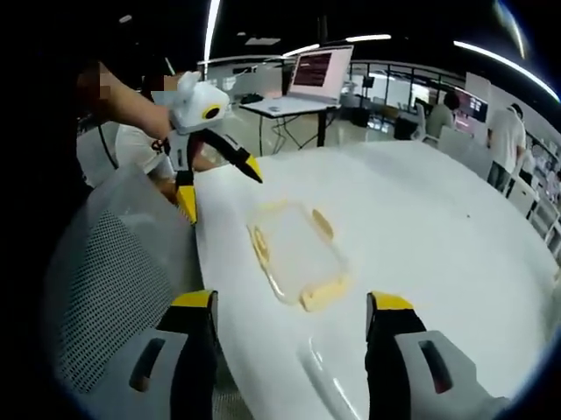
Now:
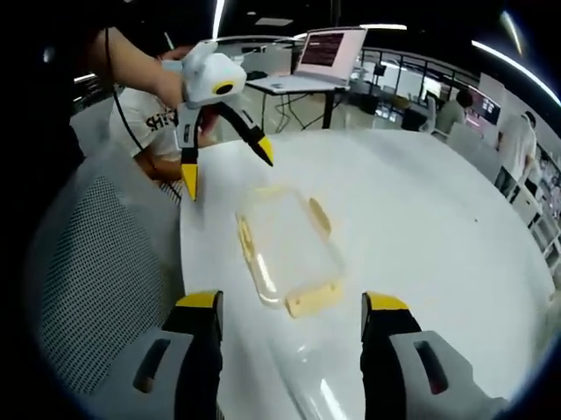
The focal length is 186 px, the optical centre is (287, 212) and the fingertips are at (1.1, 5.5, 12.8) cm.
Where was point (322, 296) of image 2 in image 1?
[331, 290]
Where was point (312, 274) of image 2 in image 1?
[320, 273]
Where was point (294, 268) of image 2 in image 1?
[304, 269]
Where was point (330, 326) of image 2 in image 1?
[340, 317]
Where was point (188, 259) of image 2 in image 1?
[206, 266]
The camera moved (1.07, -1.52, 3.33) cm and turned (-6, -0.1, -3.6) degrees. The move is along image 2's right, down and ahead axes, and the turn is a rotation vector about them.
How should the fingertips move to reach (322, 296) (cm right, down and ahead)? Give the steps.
In image 1: (331, 290)
Lens distortion: small
Corrected for the turn = (331, 290) rotated by (6, 0.1, 3.6) degrees = (325, 270)
Disparity in y = 270 - 296 = -26 px
Pixels from centre = 270 - 212 = 58 px
Depth = (focal length * move down - pixels from centre * move ahead) / disparity = (186 * (-1.52) - 58 * 3.33) / (-26) = (-282.72 - 193.14) / (-26) = -475.86 / (-26) = 18.3 cm
Right of the camera: about 3.7 cm
Down from the camera: about 8.9 cm
Offset = (right, down, depth) - fingertips = (3.7, 8.9, 18.3) - (1.1, 5.5, 12.8) = (2.6, 3.4, 5.5) cm
Between the fingers? no
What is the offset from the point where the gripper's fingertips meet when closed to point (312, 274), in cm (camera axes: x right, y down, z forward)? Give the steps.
In image 1: (320, 273)
Lens distortion: small
Corrected for the turn = (320, 273) rotated by (6, 0.1, 3.6) degrees = (316, 254)
Disparity in y = 254 - 274 = -20 px
Pixels from centre = 254 - 212 = 42 px
Depth = (focal length * move down - pixels from centre * move ahead) / disparity = (186 * (-1.52) - 42 * 3.33) / (-20) = (-282.72 - 139.86) / (-20) = -422.58 / (-20) = 21.1 cm
Right of the camera: about 2.9 cm
Down from the camera: about 7.3 cm
Offset = (right, down, depth) - fingertips = (2.9, 7.3, 21.1) - (1.1, 5.5, 12.8) = (1.8, 1.8, 8.3) cm
Between the fingers? no
